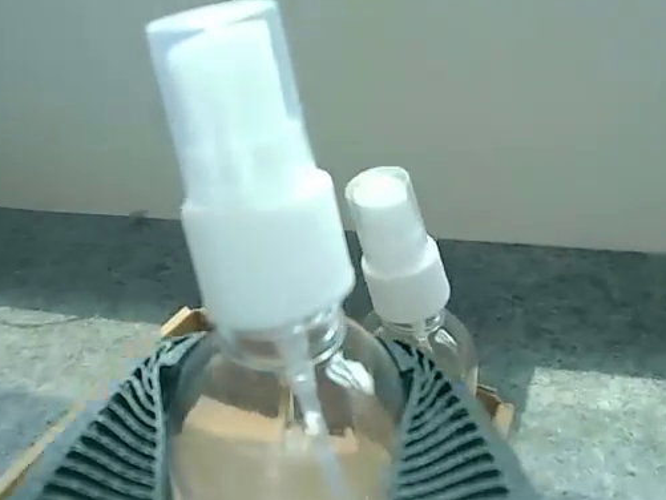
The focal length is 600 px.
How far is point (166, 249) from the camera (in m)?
0.405
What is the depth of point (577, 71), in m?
0.327
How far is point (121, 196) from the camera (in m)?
0.443
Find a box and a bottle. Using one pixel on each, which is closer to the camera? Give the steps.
Box: at (188, 319), depth ≈ 27.9 cm
Bottle: at (400, 259), depth ≈ 16.4 cm
Depths: 16.4 < 27.9
Closer to the camera: bottle
